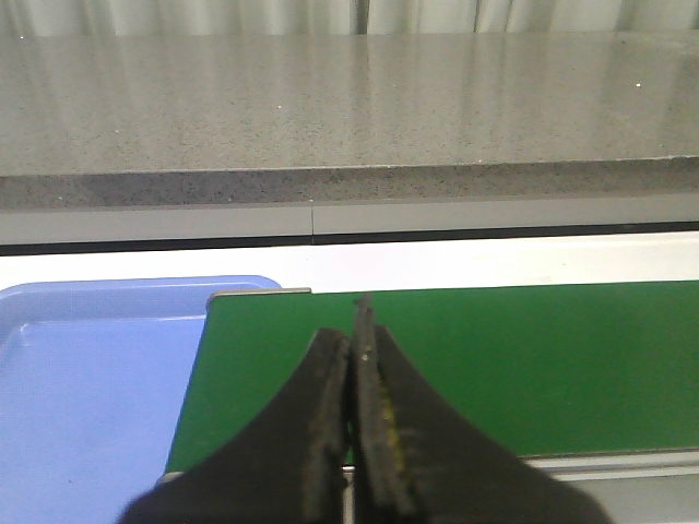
How far is the point at (x=154, y=115) from where the picture was taken? Give it in centimeters. No need to be exact. Spell it out. Answer: Sixty-seven centimetres
Taking the point at (x=67, y=504) as the reference, how far behind it is the point at (x=386, y=118) in depth? Give it in centimeters. No need to be exact. Spell it out. Answer: Thirty-three centimetres
Checking: how far is the point at (x=336, y=493) from the point at (x=634, y=180)? Give it in centimeters. No need to be exact. Spell it out. Answer: Fifty-eight centimetres
What's the camera's distance to the point at (x=43, y=442)? Give it in centimeters. No need to be exact. Spell it out. Answer: Thirty-eight centimetres
distance from camera to the point at (x=336, y=493)? Give it in centimeters. No need to be exact. Spell it out. Answer: Eight centimetres
